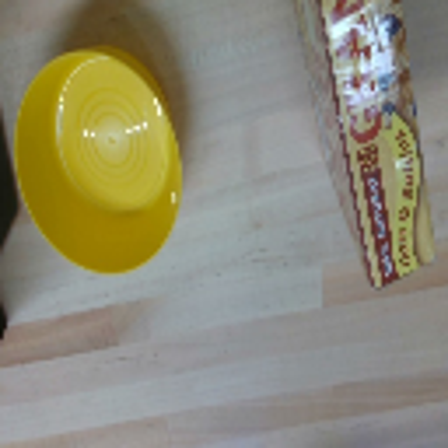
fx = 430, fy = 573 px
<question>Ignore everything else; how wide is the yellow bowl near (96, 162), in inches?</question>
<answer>4.8 in.</answer>
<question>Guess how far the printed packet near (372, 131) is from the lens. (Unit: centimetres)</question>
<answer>21.8 cm.</answer>
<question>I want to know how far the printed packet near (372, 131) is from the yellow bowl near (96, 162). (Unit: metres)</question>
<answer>0.221 m.</answer>
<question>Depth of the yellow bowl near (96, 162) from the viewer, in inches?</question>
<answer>13.8 in.</answer>
